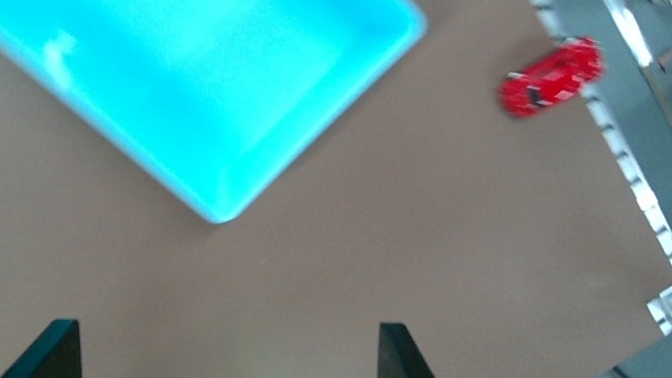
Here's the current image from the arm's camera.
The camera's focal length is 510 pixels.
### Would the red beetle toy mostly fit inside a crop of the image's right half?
yes

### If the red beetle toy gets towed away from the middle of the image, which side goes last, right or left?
left

